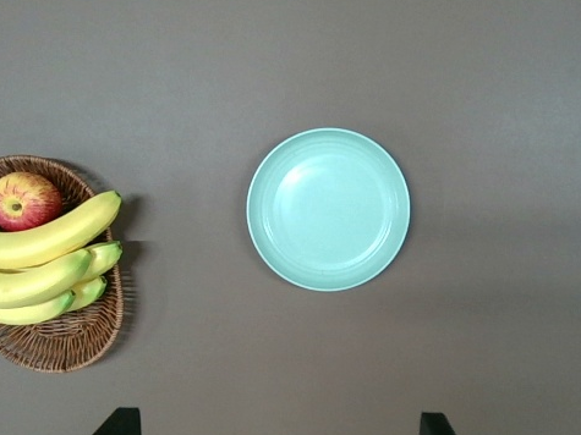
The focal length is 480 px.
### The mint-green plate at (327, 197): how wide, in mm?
My estimate is 198 mm.

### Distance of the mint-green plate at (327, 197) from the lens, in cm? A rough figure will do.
It's about 59 cm away.

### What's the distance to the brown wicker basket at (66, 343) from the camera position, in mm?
Looks like 626 mm.

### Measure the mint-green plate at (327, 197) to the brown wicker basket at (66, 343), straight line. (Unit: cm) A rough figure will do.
That's roughly 39 cm.

